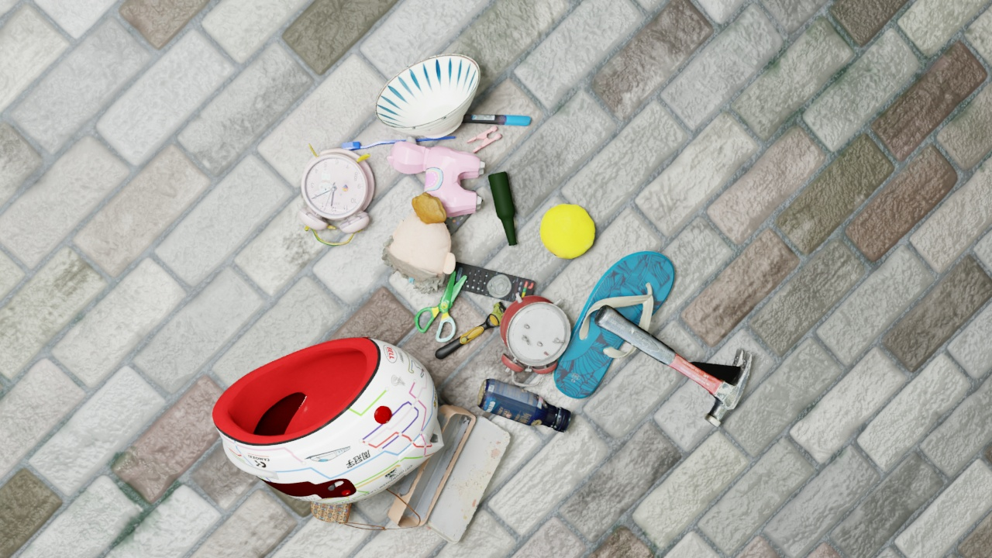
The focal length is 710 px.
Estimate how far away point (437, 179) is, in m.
1.12
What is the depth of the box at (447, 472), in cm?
118.9
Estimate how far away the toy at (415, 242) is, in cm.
113.6
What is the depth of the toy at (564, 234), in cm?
119.5
